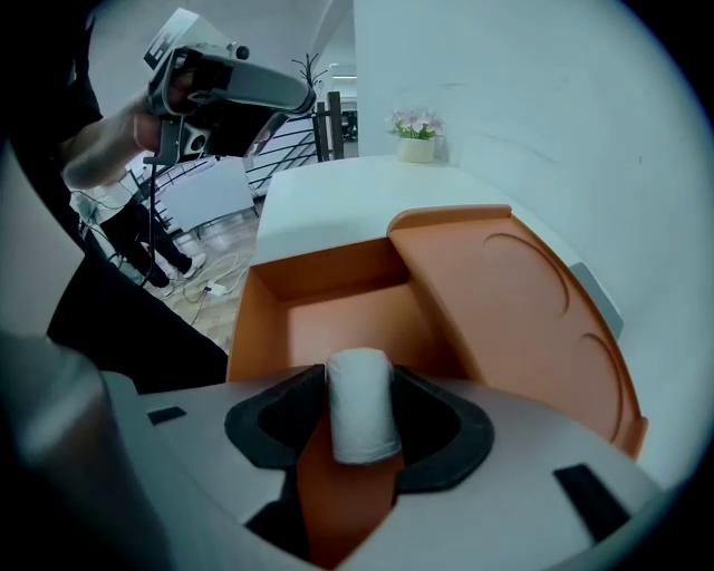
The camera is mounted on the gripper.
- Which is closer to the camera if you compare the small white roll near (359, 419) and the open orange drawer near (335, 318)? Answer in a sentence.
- It looks like the small white roll is nearer.
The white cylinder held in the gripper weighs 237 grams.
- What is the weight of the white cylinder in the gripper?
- 237 grams
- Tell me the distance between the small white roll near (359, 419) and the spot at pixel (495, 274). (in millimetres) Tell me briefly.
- Best guess: 124 mm.
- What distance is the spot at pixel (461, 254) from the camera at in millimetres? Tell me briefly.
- Around 107 mm.
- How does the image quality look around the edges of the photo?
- The edges are dark and distorted, as if seen through a fisheye lens.
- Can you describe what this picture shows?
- A gripper with black jaws holds a white cylinder over an open orange-brown box on a white surface, with a person holding a device at the left and a pot of flowers behind.
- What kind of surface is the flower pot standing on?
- A plain white tabletop
